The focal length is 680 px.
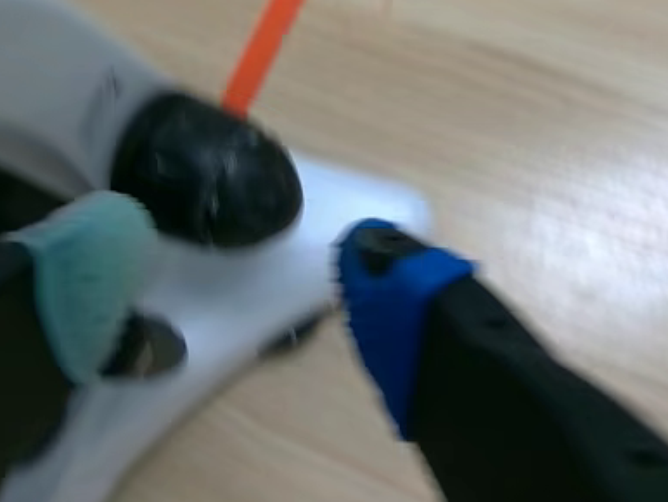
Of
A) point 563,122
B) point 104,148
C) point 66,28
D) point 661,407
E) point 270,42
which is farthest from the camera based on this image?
point 270,42

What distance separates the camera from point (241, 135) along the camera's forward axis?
0.234 metres

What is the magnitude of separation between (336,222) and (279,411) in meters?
0.107

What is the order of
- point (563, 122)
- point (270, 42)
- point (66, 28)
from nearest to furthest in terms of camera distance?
1. point (66, 28)
2. point (563, 122)
3. point (270, 42)

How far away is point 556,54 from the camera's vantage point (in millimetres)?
372

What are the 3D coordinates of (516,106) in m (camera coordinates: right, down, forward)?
(0.098, -0.078, 0.370)

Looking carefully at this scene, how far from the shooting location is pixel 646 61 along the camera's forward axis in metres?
0.363

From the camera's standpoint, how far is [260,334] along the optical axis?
1.052ft

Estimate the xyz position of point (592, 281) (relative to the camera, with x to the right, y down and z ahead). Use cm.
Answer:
(12.8, 1.5, 34.4)

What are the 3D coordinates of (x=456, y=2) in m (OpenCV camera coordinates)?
(0.070, -0.143, 0.389)

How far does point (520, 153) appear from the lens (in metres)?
0.364

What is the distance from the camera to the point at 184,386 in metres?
0.317

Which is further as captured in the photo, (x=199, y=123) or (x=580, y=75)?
(x=580, y=75)

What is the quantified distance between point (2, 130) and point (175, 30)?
0.253 metres

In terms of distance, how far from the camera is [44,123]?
0.196m

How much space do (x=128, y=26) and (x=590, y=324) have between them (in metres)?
0.323

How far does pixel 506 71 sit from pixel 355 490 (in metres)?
0.236

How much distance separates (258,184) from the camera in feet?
0.759

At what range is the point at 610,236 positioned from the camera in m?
0.348

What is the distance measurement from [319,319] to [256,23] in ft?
0.612

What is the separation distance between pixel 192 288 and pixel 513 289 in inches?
6.31

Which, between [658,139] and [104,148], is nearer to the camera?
[104,148]

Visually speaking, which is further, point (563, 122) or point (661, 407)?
point (563, 122)
